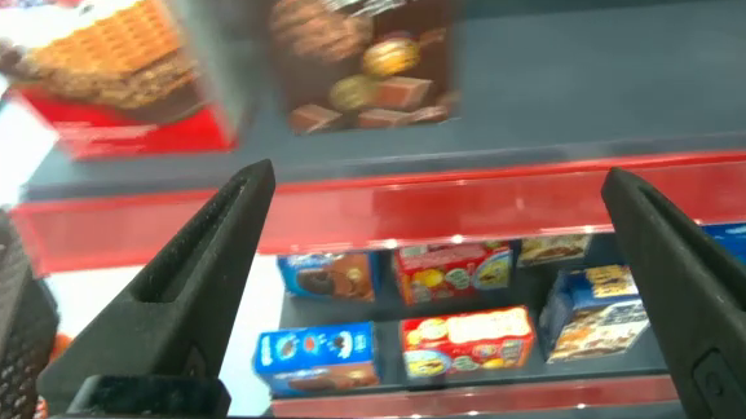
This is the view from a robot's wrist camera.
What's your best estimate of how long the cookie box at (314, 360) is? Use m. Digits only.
0.124

